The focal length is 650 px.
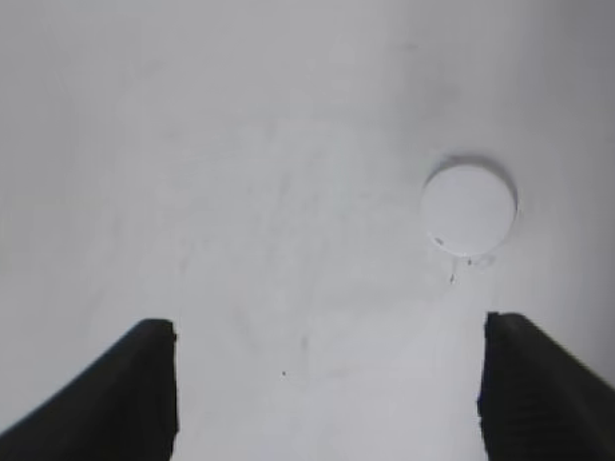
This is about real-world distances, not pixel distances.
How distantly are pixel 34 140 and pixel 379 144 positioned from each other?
173 mm

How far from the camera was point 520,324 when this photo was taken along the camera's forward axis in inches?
4.36

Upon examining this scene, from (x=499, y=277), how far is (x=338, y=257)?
7.0cm

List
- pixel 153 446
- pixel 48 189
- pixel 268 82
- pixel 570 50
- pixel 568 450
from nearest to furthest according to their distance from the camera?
pixel 568 450 < pixel 153 446 < pixel 570 50 < pixel 268 82 < pixel 48 189

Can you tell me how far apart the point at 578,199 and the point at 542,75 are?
5.1 centimetres

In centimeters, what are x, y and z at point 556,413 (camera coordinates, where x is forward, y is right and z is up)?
(8.5, 3.3, -2.4)

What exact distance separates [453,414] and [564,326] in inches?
2.45

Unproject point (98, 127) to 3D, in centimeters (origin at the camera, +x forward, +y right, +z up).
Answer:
(31.9, -10.0, 4.9)

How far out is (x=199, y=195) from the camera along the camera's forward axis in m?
0.308

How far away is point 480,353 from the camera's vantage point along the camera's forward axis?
0.917ft

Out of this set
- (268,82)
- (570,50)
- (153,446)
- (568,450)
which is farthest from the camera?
(268,82)

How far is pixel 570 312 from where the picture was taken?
26.5 centimetres

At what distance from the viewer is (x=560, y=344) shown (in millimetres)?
268

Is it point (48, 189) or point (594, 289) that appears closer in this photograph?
point (594, 289)

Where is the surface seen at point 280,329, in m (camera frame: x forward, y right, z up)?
(0.307, -0.013, -0.046)

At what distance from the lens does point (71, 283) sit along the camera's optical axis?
338 mm

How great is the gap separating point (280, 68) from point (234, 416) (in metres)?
0.166

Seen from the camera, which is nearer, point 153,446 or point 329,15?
point 153,446

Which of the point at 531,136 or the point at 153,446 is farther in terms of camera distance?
the point at 531,136

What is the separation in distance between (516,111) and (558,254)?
6.0 cm

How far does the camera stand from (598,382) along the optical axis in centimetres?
9.1

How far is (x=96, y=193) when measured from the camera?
1.067 feet

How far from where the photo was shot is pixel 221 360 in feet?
1.046
